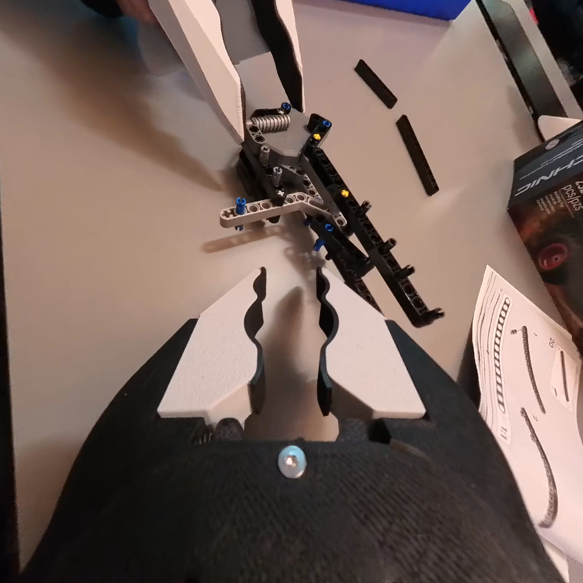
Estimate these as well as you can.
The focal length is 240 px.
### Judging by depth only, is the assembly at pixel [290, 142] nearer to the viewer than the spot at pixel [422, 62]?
yes

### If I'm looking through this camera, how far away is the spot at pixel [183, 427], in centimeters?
approximately 5.9cm

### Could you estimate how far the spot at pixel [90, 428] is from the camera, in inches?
approximately 4.6in

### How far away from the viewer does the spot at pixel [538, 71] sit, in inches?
approximately 15.9in

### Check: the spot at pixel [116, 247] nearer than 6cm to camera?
no

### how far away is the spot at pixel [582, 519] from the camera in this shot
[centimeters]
approximately 16.4cm

